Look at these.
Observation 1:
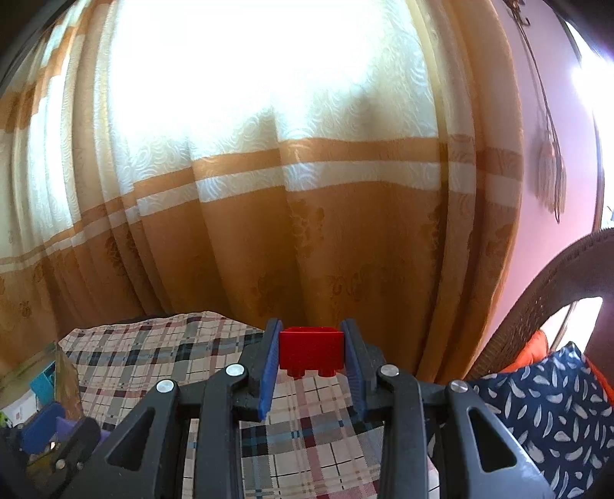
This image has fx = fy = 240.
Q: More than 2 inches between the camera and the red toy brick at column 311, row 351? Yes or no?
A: Yes.
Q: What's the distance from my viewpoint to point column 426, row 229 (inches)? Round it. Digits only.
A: 11
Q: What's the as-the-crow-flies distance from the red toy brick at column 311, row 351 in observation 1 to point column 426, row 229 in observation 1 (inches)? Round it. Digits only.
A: 10
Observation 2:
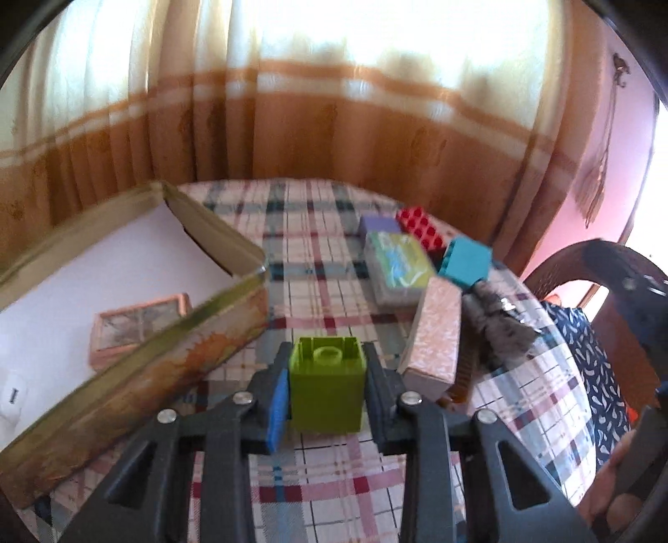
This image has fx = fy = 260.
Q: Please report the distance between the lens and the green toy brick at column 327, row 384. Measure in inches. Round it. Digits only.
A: 4
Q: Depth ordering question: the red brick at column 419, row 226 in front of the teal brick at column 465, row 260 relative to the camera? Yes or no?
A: No.
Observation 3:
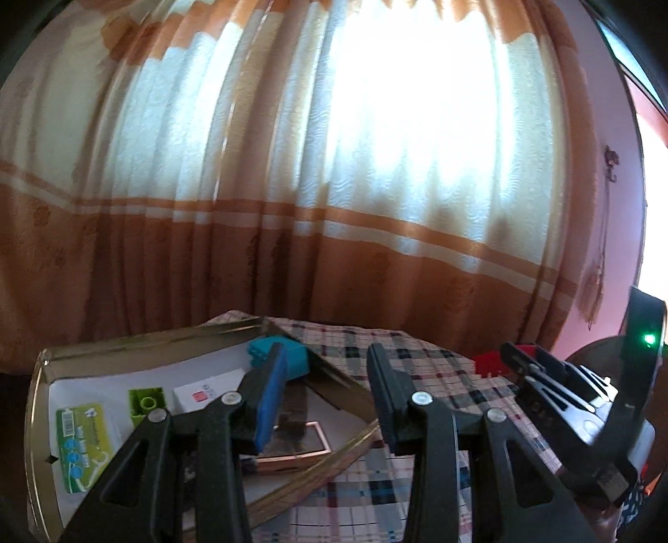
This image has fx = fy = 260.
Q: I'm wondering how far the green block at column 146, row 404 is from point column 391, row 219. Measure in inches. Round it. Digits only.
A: 21
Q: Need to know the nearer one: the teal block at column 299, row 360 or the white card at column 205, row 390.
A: white card
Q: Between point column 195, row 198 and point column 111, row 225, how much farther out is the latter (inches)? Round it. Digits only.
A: 5
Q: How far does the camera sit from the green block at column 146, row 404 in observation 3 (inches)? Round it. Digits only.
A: 6
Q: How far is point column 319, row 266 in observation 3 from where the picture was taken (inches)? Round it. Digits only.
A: 22
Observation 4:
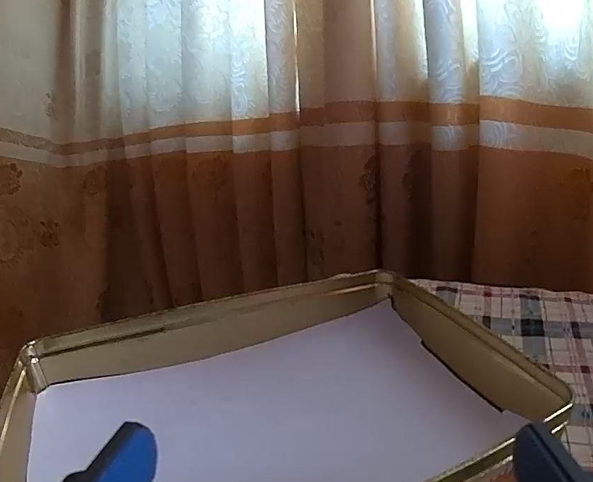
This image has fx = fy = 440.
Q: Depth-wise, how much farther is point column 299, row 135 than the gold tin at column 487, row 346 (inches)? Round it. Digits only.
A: 19
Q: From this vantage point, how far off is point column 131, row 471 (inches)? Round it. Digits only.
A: 3
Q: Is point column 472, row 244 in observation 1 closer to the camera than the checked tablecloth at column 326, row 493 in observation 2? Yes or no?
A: No.
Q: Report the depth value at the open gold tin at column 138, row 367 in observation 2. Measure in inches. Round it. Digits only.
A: 3
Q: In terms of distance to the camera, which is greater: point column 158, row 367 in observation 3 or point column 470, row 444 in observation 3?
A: point column 158, row 367 in observation 3
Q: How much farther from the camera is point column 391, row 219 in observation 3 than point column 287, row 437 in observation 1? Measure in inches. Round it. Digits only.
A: 15
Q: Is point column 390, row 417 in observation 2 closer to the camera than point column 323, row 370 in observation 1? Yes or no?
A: Yes.
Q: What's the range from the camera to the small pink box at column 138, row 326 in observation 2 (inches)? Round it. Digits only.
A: 5
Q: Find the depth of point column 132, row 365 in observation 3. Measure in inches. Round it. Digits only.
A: 8
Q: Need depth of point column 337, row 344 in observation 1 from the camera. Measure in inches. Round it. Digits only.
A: 4
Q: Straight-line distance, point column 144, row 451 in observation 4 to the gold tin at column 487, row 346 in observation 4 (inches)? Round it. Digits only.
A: 8
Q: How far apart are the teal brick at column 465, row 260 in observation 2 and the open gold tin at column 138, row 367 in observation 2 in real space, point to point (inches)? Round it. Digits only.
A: 9
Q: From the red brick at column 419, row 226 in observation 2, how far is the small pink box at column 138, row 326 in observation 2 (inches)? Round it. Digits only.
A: 10
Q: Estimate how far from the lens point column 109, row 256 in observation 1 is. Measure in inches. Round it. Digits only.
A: 17
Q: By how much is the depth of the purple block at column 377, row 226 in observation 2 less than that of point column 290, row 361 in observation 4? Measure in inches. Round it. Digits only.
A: 2
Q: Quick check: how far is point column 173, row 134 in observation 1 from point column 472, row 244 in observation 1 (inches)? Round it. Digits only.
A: 20
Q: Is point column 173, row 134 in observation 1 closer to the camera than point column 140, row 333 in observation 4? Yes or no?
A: No.
